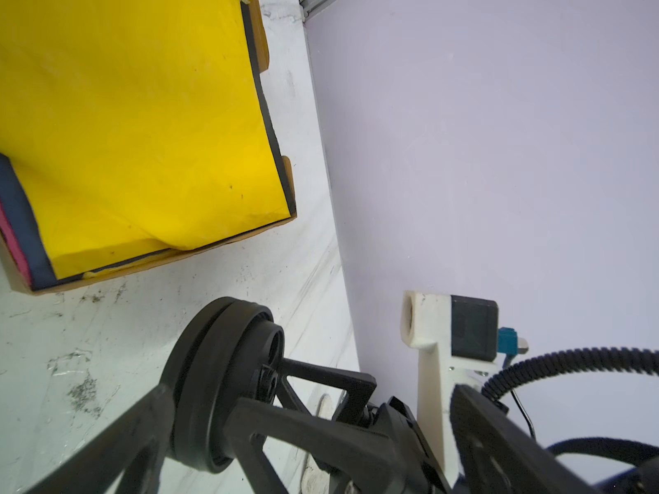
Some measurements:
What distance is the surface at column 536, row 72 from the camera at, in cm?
~34.7 centimetres

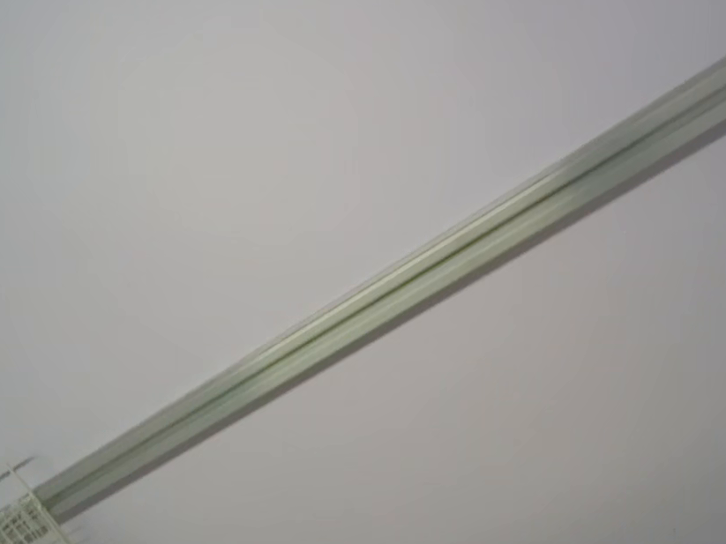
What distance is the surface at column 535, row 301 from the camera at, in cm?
~47.9 centimetres

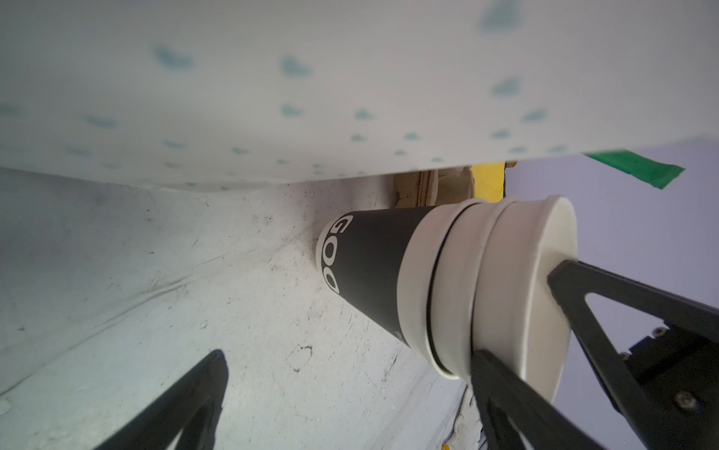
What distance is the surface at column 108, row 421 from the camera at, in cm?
~12.5 centimetres

